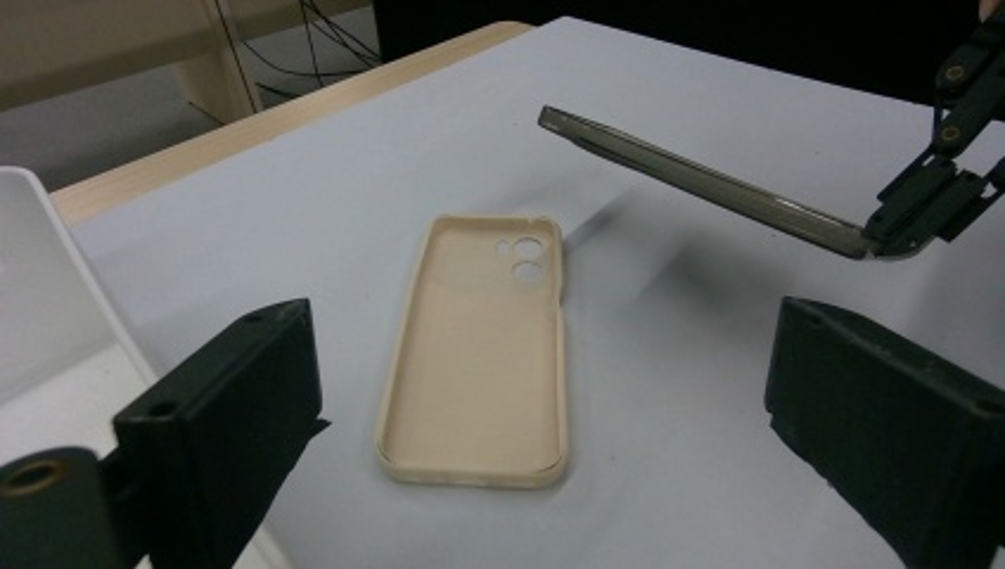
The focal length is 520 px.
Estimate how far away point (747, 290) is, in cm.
29.0
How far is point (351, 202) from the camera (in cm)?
35.2
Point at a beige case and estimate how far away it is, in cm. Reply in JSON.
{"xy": [472, 408], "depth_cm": 23.6}
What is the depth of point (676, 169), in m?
0.225
